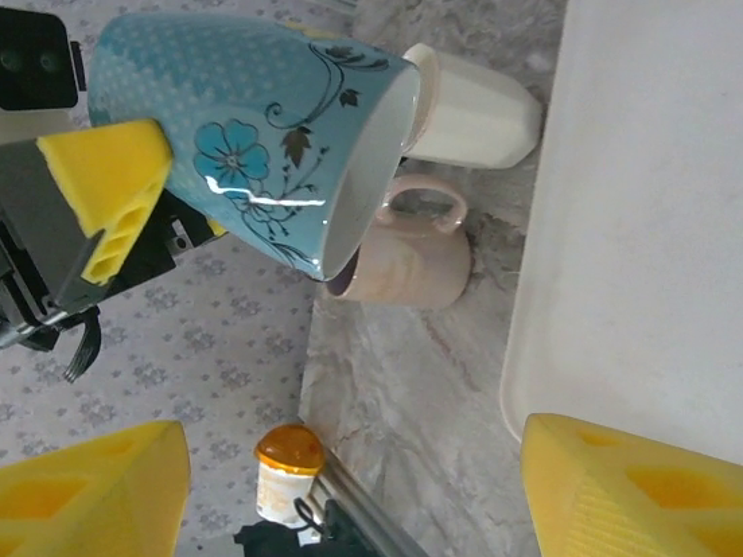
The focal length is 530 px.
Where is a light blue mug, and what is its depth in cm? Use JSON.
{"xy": [286, 124], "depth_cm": 15.2}
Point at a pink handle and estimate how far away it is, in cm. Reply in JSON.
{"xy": [447, 222], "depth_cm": 47.3}
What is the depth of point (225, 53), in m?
0.166
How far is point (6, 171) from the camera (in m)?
0.172
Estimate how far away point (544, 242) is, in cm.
39.7
